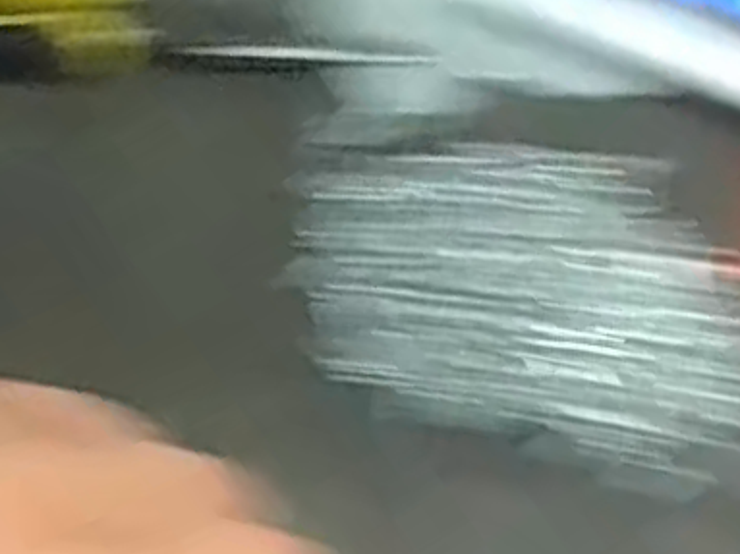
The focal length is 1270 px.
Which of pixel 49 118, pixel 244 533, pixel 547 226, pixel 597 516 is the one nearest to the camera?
pixel 244 533

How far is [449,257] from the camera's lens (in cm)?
37.1

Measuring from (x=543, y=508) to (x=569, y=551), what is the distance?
0.013 m

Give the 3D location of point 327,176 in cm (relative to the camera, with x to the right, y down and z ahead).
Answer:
(-1.3, -3.1, 39.3)

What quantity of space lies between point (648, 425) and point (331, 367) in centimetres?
8.9

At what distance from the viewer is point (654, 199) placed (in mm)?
378

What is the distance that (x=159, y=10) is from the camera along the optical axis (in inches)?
16.20

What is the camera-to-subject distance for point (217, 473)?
0.697ft

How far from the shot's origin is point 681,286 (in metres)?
0.363

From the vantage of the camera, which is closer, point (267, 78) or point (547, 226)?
point (547, 226)

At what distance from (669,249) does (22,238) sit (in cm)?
22.3

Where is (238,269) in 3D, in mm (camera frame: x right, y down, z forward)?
(-36, -2, 356)

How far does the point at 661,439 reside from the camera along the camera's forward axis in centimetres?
34.1

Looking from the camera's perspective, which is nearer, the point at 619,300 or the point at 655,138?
the point at 619,300

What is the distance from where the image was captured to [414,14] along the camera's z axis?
1.356 ft

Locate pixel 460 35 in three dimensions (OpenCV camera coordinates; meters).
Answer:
(0.029, -0.078, 0.411)

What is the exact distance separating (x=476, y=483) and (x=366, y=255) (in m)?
0.076

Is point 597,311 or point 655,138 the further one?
point 655,138

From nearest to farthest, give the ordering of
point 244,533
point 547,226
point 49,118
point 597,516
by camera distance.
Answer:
point 244,533
point 597,516
point 547,226
point 49,118

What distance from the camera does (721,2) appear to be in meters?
0.432

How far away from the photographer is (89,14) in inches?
15.86

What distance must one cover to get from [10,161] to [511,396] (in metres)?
0.181

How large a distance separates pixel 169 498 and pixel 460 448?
6.07 inches
